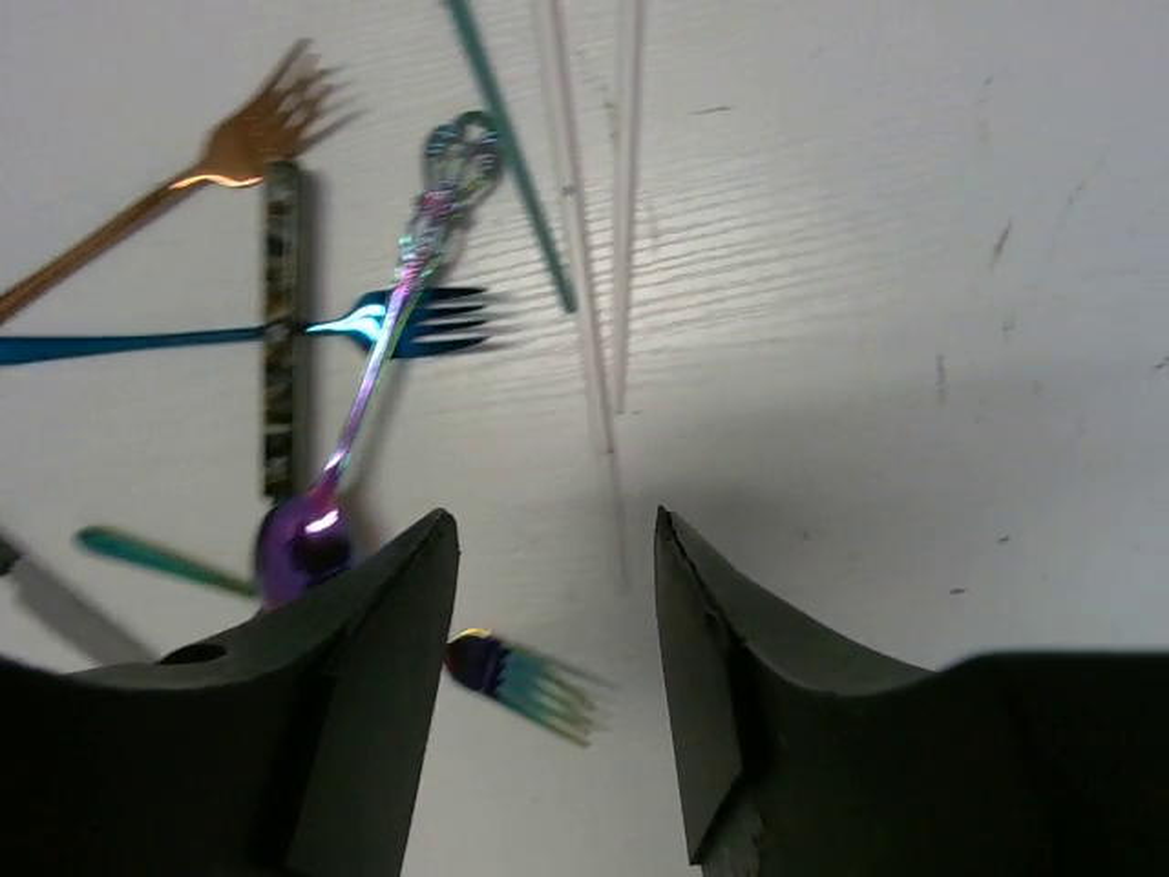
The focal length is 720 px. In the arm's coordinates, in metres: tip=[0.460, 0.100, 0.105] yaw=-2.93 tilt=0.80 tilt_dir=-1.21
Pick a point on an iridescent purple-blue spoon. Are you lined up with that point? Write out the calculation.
Iridescent purple-blue spoon: pixel (302, 539)
Spot straight below the gripper: (609, 471)
Gap right in the image: about -0.102 m
Gap up in the image: about -0.024 m
Image right, in the arm's axes = (cos(yaw), sin(yaw)) = (cos(-2.93), sin(-2.93)) = (-0.978, -0.210)
Image up, in the arm's axes = (-sin(yaw), cos(yaw)) = (0.210, -0.978)
Move = gap right * image right + gap up * image up = -0.102 * (-0.978, -0.210) + (-0.024) * (0.210, -0.978) = (0.095, 0.045) m
New position = tip + move = (0.460, 0.100) + (0.095, 0.045) = (0.555, 0.145) m
Distance to move = sqrt(0.095^2 + 0.045^2) = 0.105 m
Lined up (within 0.02 m)? 0.105 >= 0.02, so no
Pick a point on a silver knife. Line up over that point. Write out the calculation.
Silver knife: pixel (63, 611)
Spot straight below the gripper: (609, 471)
Gap right in the image: about -0.219 m
Gap up in the image: about -0.063 m
Image right, in the arm's axes = (cos(yaw), sin(yaw)) = (cos(-2.93), sin(-2.93)) = (-0.978, -0.210)
Image up, in the arm's axes = (-sin(yaw), cos(yaw)) = (0.210, -0.978)
Move = gap right * image right + gap up * image up = -0.219 * (-0.978, -0.210) + (-0.063) * (0.210, -0.978) = (0.201, 0.108) m
New position = tip + move = (0.460, 0.100) + (0.201, 0.108) = (0.661, 0.208) m
Distance to move = sqrt(0.201^2 + 0.108^2) = 0.228 m
Lined up to begin with (within 0.02 m)? 0.228 >= 0.02, so no
